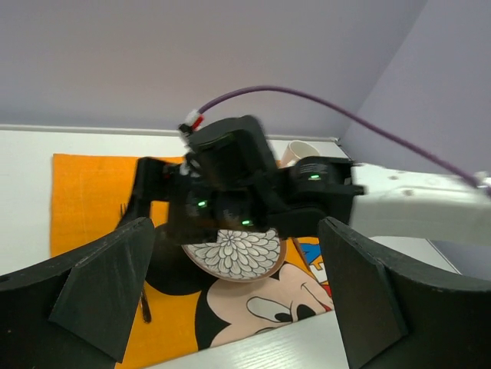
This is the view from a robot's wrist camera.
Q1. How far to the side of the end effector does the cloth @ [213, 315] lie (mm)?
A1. 45 mm left

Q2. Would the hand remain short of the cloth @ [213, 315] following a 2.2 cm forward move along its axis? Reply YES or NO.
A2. YES

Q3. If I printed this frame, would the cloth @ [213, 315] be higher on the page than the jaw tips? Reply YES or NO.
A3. NO

